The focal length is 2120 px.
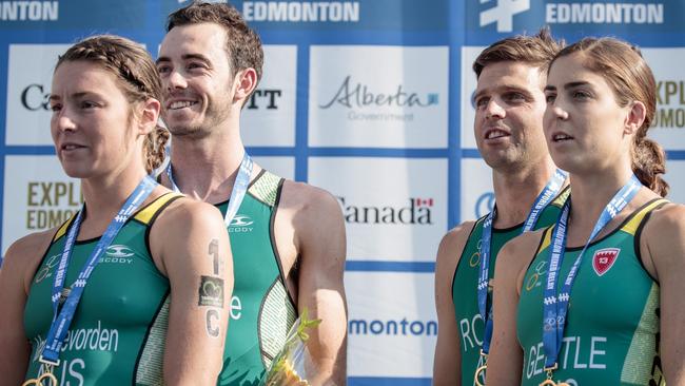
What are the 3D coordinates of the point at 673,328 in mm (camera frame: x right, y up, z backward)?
(713, -291, -4556)

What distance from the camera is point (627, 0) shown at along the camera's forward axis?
8.51 meters

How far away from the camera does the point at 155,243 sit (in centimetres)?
499

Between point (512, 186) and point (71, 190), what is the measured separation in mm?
2571

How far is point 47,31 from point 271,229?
110 inches

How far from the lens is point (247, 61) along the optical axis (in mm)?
6721

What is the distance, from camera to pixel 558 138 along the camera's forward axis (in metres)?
5.07

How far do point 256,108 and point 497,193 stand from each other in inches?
79.6

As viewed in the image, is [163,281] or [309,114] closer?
[163,281]

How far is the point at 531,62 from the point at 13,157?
8.85ft

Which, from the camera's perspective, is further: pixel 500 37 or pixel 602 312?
pixel 500 37

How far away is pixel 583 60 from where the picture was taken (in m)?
5.14

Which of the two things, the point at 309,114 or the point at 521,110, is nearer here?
the point at 521,110

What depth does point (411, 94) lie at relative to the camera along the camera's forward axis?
842cm

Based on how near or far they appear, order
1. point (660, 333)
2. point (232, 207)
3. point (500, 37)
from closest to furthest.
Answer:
point (660, 333) → point (232, 207) → point (500, 37)

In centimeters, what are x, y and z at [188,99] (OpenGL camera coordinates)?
(-46, 28, -636)

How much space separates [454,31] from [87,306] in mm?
3776

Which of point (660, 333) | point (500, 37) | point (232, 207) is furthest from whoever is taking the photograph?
point (500, 37)

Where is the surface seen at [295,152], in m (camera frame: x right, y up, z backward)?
(-0.19, 0.16, -8.44)

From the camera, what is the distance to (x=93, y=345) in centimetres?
488

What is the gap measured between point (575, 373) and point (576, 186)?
0.66 m

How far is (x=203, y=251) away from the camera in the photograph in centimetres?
492

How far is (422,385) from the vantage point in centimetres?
823
